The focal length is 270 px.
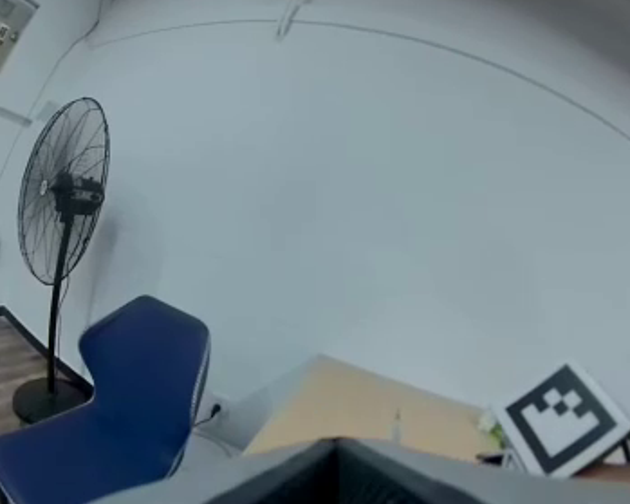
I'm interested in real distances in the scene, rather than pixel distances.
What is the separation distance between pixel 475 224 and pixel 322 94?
32.08 inches

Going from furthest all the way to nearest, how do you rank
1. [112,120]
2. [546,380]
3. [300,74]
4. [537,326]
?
[112,120] > [300,74] > [537,326] > [546,380]

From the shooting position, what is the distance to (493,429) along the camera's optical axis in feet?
2.041

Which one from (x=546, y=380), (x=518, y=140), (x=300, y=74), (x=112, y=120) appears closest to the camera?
(x=546, y=380)

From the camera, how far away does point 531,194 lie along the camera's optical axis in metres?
0.918

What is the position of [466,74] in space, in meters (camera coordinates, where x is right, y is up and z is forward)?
(0.637, 0.800, 1.034)

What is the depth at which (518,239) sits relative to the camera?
903 millimetres

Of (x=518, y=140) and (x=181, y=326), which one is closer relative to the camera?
(x=181, y=326)

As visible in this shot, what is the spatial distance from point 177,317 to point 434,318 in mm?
856

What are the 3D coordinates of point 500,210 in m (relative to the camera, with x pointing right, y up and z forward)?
(0.702, 0.184, 0.932)

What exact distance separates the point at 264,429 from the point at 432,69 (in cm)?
142.0

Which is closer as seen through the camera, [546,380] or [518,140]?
[546,380]

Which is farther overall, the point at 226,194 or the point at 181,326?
the point at 226,194

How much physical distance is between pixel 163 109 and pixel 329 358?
1445 mm

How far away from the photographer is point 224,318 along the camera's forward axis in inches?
41.79

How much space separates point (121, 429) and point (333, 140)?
4.080 ft

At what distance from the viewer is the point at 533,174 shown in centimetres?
92.7

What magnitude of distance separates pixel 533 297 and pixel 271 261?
1.027 metres

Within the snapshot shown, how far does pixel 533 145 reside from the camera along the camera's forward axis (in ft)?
3.091

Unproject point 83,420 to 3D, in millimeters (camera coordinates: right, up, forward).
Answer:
(-693, -453, 564)

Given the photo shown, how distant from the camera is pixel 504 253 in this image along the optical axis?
90.6 centimetres

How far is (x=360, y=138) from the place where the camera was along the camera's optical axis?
3.500 feet

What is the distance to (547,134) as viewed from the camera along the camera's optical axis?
3.071 feet
